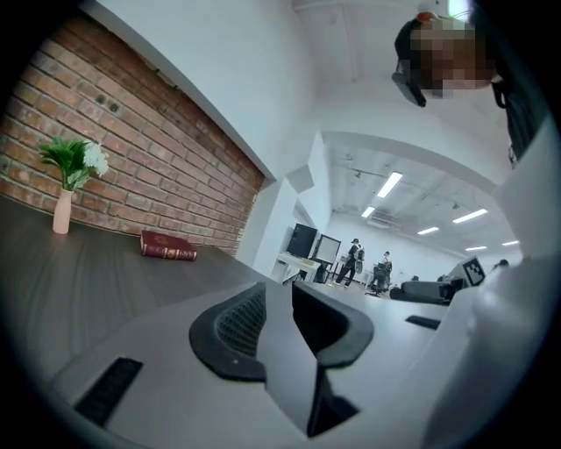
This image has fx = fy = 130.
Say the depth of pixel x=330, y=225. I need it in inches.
173.9
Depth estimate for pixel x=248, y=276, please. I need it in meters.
0.604
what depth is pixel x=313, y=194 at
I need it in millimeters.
2200
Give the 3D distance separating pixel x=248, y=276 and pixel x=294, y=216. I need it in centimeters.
153.7
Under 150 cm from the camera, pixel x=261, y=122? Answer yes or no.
yes
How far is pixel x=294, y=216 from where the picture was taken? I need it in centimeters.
205.2
